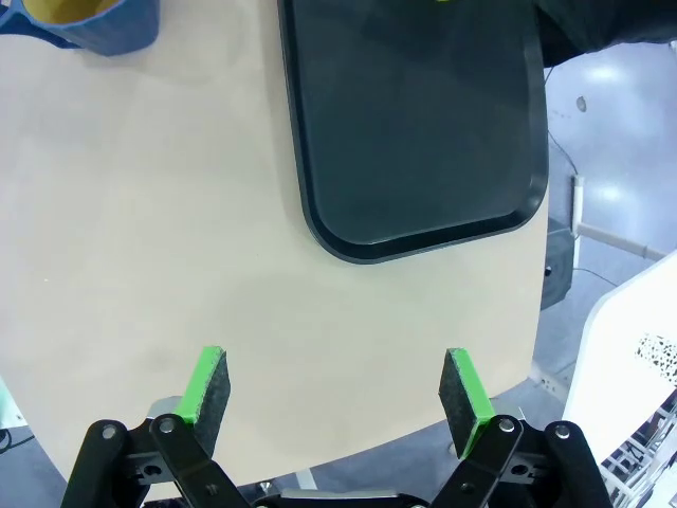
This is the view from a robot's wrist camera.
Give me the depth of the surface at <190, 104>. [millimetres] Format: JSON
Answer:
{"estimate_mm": 250}
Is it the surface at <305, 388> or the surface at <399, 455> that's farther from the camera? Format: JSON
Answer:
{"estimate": "surface at <399, 455>"}
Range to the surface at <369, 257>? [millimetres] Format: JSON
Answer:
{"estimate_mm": 320}
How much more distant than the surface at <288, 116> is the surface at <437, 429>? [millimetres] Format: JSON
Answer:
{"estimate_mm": 1443}
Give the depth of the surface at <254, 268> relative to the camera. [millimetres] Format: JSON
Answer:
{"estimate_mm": 305}
